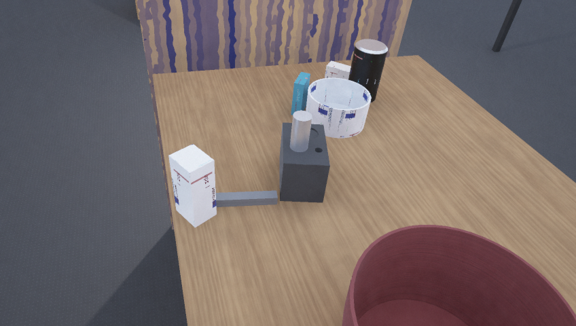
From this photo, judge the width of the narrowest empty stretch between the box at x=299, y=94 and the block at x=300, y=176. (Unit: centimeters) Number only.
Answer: 13
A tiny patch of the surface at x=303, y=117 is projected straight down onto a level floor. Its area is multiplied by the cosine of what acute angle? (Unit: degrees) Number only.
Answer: 0
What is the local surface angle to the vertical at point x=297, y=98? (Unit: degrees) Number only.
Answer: 0
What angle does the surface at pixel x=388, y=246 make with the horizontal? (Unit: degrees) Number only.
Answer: 89
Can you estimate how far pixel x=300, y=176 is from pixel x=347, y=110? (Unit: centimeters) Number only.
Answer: 20
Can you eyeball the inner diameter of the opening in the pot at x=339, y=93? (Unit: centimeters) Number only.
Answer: 11
